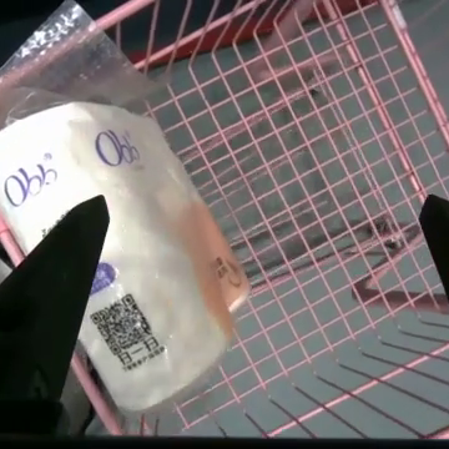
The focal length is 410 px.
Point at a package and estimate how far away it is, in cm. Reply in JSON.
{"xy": [72, 150], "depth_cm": 20.3}
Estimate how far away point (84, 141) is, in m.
0.208
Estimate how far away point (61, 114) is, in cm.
20.6
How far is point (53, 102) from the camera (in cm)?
21.2
